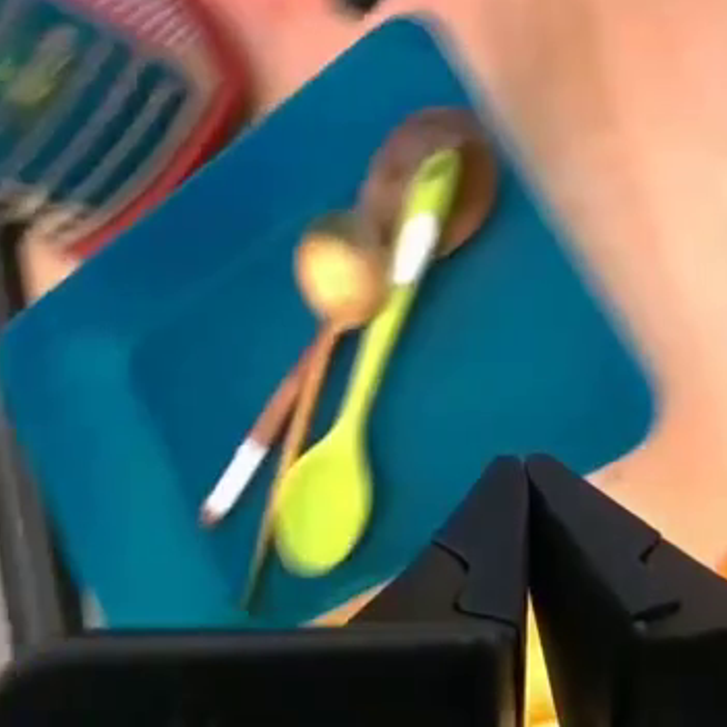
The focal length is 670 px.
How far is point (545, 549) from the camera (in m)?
0.085
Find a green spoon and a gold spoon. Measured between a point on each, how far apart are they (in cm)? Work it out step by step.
Green spoon: at (328, 479), depth ≈ 31.2 cm
Gold spoon: at (336, 276), depth ≈ 28.7 cm
Gap across the image ≈ 9.2 cm
Depth gap = 31.2 - 28.7 = 2.5 cm
Distance = √(gap across the image² + depth gap²) = √(9.2² + 2.5²) = 9.5 cm
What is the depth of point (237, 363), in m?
0.340
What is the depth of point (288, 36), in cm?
34.1
